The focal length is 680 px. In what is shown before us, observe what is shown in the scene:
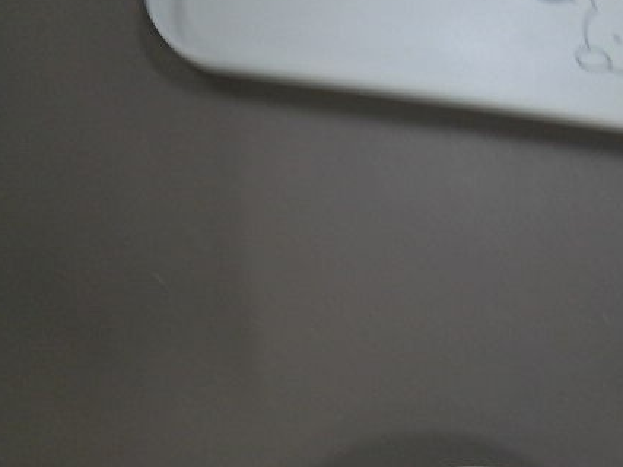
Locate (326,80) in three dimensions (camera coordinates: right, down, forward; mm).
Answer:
(7, -73, 333)

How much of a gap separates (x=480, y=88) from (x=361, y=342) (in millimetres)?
141

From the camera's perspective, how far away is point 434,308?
309 mm

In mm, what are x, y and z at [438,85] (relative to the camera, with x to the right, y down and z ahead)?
(63, -73, 336)

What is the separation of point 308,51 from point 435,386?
0.556 feet

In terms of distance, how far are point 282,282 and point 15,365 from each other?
4.54 inches

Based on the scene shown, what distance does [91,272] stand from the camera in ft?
0.983

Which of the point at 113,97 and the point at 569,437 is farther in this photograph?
the point at 113,97

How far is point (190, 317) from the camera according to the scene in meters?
0.298

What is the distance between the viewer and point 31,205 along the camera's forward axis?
12.02 inches

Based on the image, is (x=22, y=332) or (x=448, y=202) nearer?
(x=22, y=332)

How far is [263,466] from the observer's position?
0.925 feet

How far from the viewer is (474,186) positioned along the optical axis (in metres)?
0.328

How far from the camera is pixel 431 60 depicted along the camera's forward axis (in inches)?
13.42

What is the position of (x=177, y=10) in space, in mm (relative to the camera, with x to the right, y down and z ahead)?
(-63, -105, 335)

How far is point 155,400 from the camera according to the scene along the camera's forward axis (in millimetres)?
286

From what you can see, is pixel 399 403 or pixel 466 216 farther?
pixel 466 216

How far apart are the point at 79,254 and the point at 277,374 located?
0.329ft

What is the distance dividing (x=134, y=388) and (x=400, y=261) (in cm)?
12.9

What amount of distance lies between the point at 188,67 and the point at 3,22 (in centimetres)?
8.5

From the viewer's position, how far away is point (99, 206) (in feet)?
1.010
